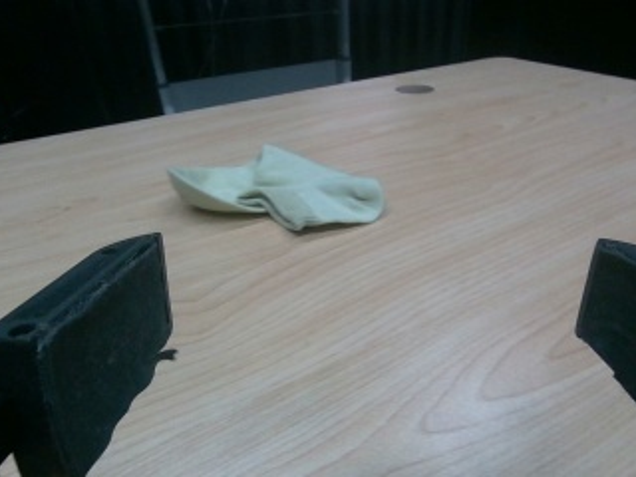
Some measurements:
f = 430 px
Measured from the camera, the point at x=225, y=404 is 6.7 inches away.
Measured from the camera, the farther of the point at x=406, y=368 and the point at x=368, y=285 is the point at x=368, y=285.
The point at x=120, y=344 appears at a camera distance of 2.9 inches.
Ranking the point at x=501, y=420 and the point at x=370, y=313 by depth, the farther comes out as the point at x=370, y=313.
From the viewpoint of this photo, the point at x=48, y=130 is 61.6 inches away.
